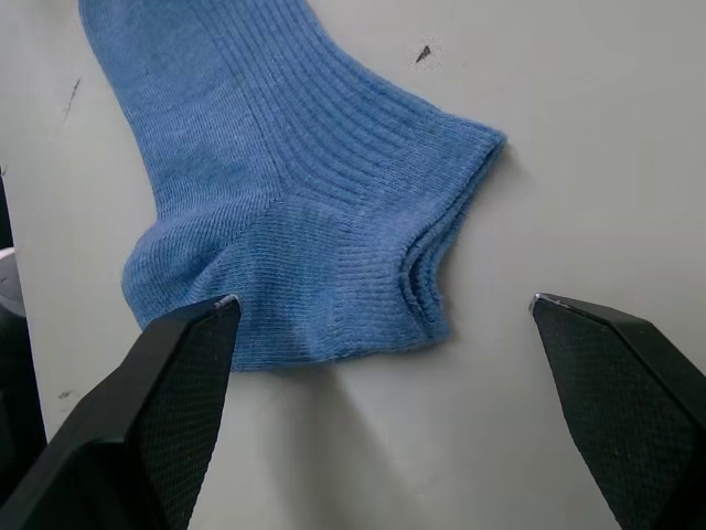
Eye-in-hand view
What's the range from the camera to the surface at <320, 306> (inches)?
4.2in.

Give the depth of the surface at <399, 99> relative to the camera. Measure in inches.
4.7in.

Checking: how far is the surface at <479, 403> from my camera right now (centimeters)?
9.6cm.

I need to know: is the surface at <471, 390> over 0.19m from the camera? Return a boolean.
False

